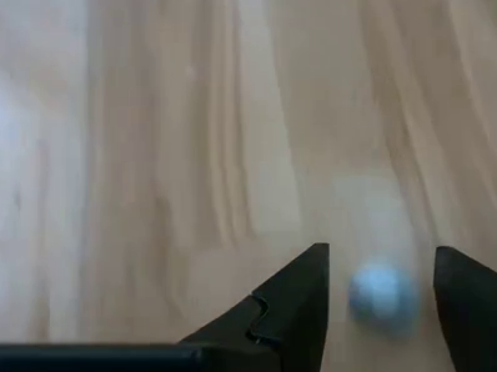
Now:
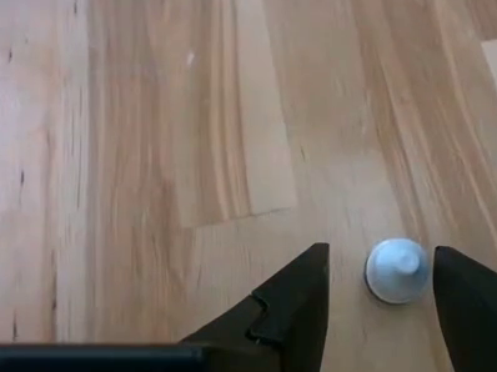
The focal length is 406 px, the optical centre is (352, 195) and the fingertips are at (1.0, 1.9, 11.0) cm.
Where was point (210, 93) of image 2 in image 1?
[209, 107]
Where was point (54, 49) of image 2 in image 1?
[53, 64]
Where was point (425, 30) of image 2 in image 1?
[439, 33]
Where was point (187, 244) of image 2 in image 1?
[184, 266]
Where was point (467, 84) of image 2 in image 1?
[486, 90]
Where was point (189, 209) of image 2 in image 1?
[186, 229]
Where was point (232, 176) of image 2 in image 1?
[232, 195]
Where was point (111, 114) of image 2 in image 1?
[108, 131]
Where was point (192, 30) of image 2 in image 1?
[192, 41]
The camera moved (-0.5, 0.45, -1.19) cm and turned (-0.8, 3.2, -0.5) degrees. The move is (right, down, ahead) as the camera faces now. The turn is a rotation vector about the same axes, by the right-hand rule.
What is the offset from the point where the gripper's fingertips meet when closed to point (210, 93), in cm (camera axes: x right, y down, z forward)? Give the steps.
Match in image 1: (209, 107)
Lens distortion: small
With the camera's turn undone = (209, 107) rotated by (0.8, -3.2, 0.5) degrees = (183, 98)
Disparity in x = 183 - 210 = -27 px
Pixels from centre = 183 - 352 = -169 px
Depth = (focal length × move right - pixels from centre × move ahead) / disparity = (406 × (-0.5) - (-169) × (-1.19)) / (-27) = (-203 - 201.11) / (-27) = -404.11 / (-27) = 15.0 cm
Right of the camera = (x - centre x) × depth / focal length = (210 - 352) × 15.0 / 406 = -5.2 cm
Down from the camera = (y - centre y) × depth / focal length = (93 - 195) × 15.0 / 406 = -3.8 cm
Offset = (right, down, depth) - fingertips = (-5.2, -3.8, 15.0) - (1.0, 1.9, 11.0) = (-6.2, -5.7, 4.0) cm
Between the fingers? no
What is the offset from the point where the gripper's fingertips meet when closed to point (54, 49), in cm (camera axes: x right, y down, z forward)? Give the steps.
Match in image 1: (53, 64)
Lens distortion: small
With the camera's turn undone = (53, 64) rotated by (0.8, -3.2, 0.5) degrees = (16, 49)
Disparity in x = 16 - 54 = -38 px
Pixels from centre = 16 - 352 = -336 px
Depth = (focal length × move right - pixels from centre × move ahead) / disparity = (406 × (-0.5) - (-336) × (-1.19)) / (-38) = (-203 - 399.84) / (-38) = -602.84 / (-38) = 15.9 cm
Right of the camera ≈ -11.9 cm
Down from the camera ≈ -5.8 cm
Offset = (right, down, depth) - fingertips = (-11.9, -5.8, 15.9) - (1.0, 1.9, 11.0) = (-12.9, -7.7, 4.9) cm
Between the fingers? no
